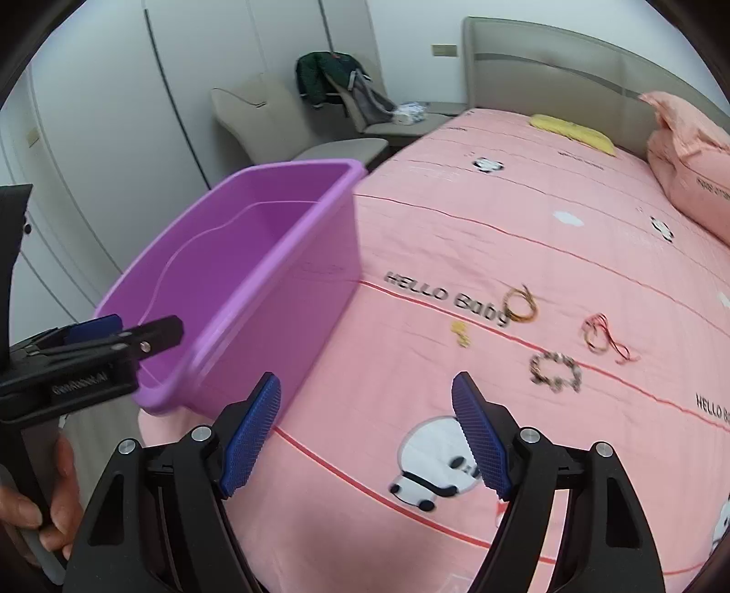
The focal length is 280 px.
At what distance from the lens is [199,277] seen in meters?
0.385

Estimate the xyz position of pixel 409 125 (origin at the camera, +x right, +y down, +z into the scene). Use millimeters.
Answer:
(201, -883, 1112)

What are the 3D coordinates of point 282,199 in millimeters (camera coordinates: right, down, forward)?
(-138, -183, 418)

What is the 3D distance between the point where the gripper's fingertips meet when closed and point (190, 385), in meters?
0.122

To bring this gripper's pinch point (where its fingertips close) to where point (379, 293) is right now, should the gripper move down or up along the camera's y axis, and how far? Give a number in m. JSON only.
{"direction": "up", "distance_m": 0.063}

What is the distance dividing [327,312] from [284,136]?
3.362 feet

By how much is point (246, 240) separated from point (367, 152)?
2.387 ft

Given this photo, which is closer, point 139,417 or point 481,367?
point 481,367

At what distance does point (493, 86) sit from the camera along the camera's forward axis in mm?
1082

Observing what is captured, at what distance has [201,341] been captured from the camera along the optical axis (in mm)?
170

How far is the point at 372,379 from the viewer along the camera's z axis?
333 mm

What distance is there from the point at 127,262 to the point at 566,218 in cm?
142.0

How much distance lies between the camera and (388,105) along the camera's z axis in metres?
1.117

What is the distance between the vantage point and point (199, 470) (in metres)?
0.056

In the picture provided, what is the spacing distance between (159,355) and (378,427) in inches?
12.90

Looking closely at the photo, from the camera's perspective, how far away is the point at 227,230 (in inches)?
16.28

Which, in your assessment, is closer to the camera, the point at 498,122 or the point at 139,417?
the point at 139,417

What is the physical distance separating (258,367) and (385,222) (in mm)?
399

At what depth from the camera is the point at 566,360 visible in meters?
0.296

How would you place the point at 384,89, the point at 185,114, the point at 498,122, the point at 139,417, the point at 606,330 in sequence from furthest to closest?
1. the point at 384,89
2. the point at 498,122
3. the point at 185,114
4. the point at 139,417
5. the point at 606,330

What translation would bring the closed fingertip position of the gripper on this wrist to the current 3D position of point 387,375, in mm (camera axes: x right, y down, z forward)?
(24, 40, 205)

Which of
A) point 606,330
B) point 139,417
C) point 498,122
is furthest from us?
point 498,122

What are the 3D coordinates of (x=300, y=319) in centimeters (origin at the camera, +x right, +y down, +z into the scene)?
(-7.1, 0.8, 29.4)

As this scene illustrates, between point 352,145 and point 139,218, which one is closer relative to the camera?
point 139,218

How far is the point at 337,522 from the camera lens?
9.01 inches

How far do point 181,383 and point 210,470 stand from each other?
0.401ft

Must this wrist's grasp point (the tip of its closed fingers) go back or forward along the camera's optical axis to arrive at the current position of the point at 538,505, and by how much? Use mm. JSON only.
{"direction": "back", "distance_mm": 84}
